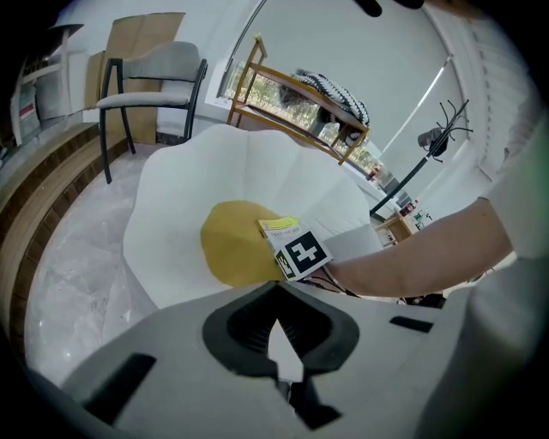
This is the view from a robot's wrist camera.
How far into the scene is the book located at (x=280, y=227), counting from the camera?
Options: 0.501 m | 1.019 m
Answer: 0.501 m
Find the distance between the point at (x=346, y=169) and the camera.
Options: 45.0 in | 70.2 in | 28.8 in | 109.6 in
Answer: 45.0 in
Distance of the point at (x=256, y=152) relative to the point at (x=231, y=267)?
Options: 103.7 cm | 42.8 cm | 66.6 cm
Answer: 42.8 cm
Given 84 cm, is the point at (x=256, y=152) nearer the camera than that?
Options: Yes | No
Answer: Yes
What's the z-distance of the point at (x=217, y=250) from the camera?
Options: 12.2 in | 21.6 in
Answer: 12.2 in
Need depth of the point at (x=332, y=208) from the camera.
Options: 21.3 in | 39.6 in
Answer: 21.3 in
